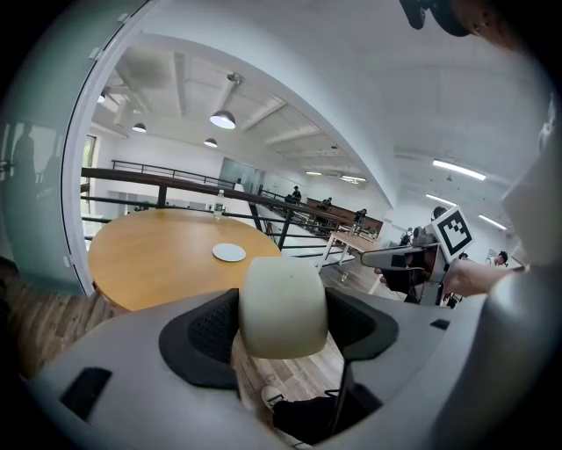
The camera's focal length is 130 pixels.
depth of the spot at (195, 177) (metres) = 5.14
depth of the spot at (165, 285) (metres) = 0.30
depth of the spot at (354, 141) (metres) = 1.79
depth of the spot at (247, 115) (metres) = 4.11
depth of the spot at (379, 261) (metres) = 0.18
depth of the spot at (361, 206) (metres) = 5.83
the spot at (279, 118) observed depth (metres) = 3.93
